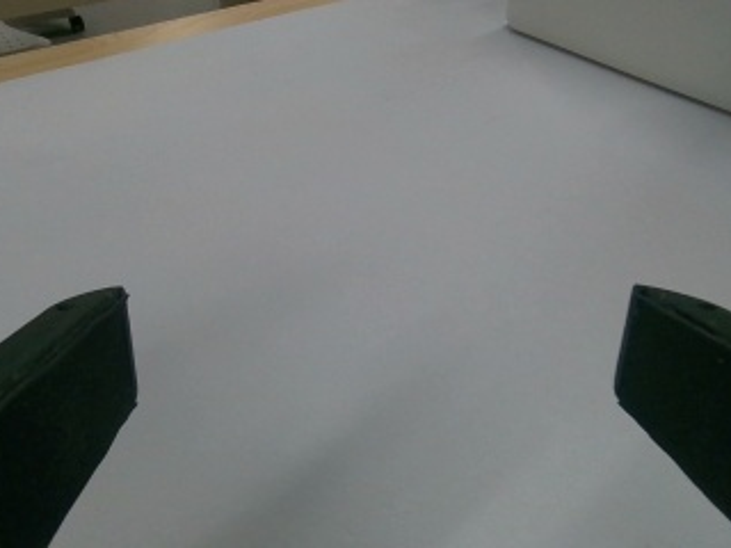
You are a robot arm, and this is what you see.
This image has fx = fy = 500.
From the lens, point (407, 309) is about 20.1 centimetres away.
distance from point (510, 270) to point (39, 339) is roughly 19.0 centimetres
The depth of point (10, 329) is 17.6 centimetres.
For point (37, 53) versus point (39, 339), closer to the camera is point (39, 339).
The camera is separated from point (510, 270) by 22.2 centimetres.
